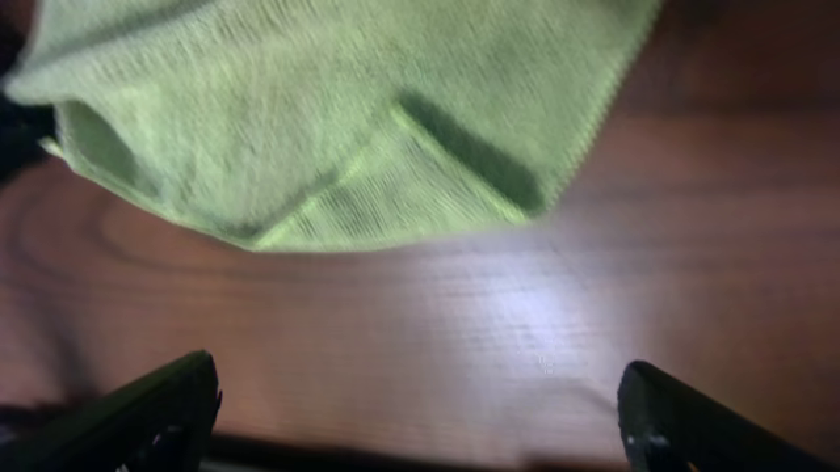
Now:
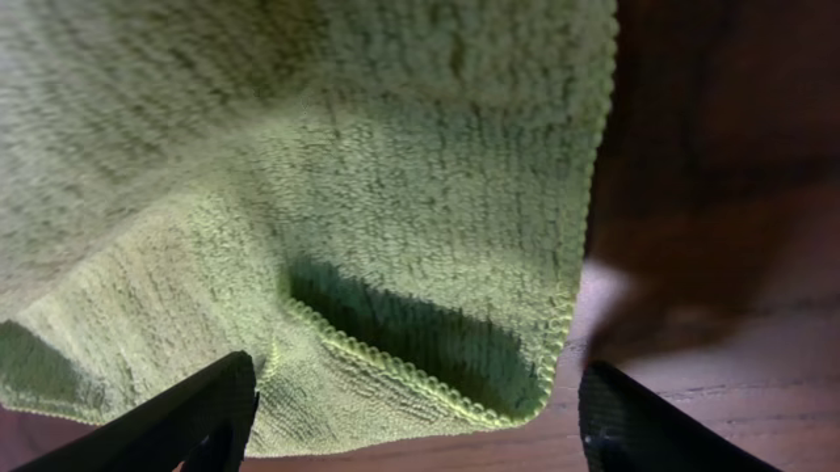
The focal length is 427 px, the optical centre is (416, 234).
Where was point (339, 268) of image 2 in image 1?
[440, 108]
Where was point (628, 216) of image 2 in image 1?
[627, 116]
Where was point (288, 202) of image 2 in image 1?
[424, 54]
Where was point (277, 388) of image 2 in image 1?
[342, 193]
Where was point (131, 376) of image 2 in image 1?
[194, 178]
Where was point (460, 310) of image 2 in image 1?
[508, 153]
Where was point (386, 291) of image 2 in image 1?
[465, 130]
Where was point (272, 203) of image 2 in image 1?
[412, 52]
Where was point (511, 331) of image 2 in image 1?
[536, 173]
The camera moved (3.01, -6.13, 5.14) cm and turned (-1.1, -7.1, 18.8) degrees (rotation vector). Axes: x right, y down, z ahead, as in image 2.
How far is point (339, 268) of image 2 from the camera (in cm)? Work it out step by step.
In image 1: (440, 108)
Lens distortion: small
With the camera's turn undone = (440, 108) rotated by (1.1, 7.1, -18.8) degrees = (449, 88)
Disparity in y = 88 - 268 = -180 px
Pixels from centre = 88 - 234 = -146 px
Depth = (focal length · move down - pixels from centre · move ahead) / disparity = (427 · (-6.13) - (-146) · 5.14) / (-180) = (-2617.51 - (-750.44)) / (-180) = -1867.07 / (-180) = 10.4 cm
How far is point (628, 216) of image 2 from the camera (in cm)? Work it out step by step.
In image 1: (627, 116)
Lens distortion: small
With the camera's turn undone = (627, 116) rotated by (1.1, 7.1, -18.8) degrees = (642, 24)
Disparity in y = 24 - 216 = -192 px
Pixels from centre = 24 - 234 = -210 px
Depth = (focal length · move down - pixels from centre · move ahead) / disparity = (427 · (-6.13) - (-210) · 5.14) / (-192) = (-2617.51 - (-1079.4)) / (-192) = -1538.11 / (-192) = 8.0 cm
